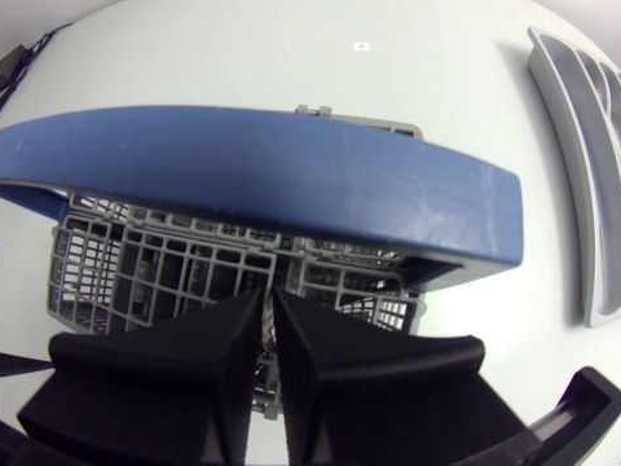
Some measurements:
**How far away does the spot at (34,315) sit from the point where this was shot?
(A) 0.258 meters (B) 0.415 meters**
(A) 0.258 meters

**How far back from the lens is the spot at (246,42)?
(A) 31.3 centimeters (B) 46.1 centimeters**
(A) 31.3 centimeters

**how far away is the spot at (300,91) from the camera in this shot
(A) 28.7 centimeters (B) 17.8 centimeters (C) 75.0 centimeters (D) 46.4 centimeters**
(A) 28.7 centimeters

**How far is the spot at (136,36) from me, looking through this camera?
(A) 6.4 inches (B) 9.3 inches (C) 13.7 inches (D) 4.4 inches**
(C) 13.7 inches

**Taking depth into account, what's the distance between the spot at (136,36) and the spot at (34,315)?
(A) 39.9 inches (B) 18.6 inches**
(B) 18.6 inches

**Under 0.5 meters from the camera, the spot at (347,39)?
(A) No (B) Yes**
(B) Yes

